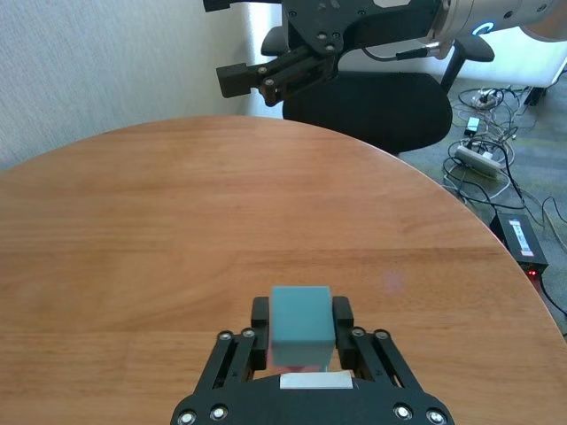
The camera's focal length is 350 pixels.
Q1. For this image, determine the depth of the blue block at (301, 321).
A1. Relative to the camera, the blue block at (301, 321) sits at a depth of 16.0cm.

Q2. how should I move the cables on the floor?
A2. Gently, without yanking any plugs

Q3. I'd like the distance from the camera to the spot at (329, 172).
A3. From where the picture was taken, the spot at (329, 172) is about 38.2cm away.

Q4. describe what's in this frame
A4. A black gripper holds a teal block over a round-edged wooden table, with another robot arm, a dark chair and a tangle of cables on the floor behind it.

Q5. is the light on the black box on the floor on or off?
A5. On, glowing red

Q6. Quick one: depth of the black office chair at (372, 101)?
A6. The black office chair at (372, 101) lies at roughly 104.9cm from the camera.

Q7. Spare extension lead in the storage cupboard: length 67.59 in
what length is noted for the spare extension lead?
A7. The spare extension lead is noted as 67.59 in long.

